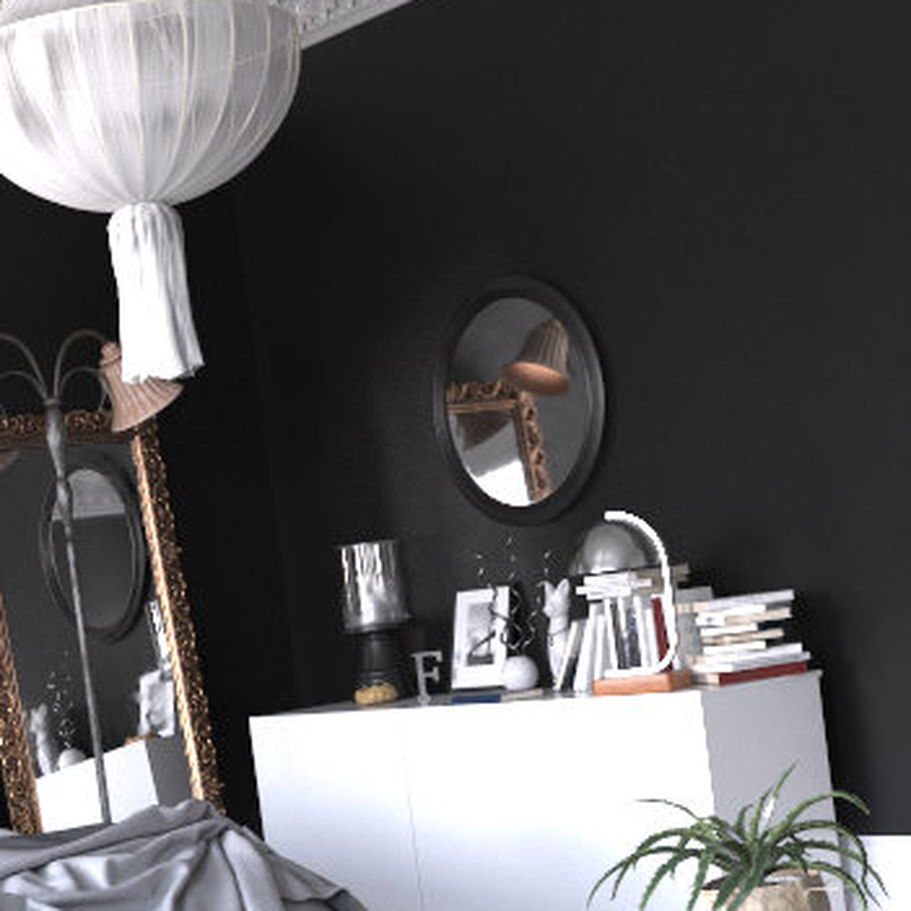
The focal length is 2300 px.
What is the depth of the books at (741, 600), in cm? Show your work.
Opposite edges: (676, 601), (793, 601)
Actual span: about 38.1 cm
Span in pixels = 793 - 676 = 117 px
Depth = focal length * actual span / span in pixels = 2300 * 38.1 / 117 = 749.0 cm
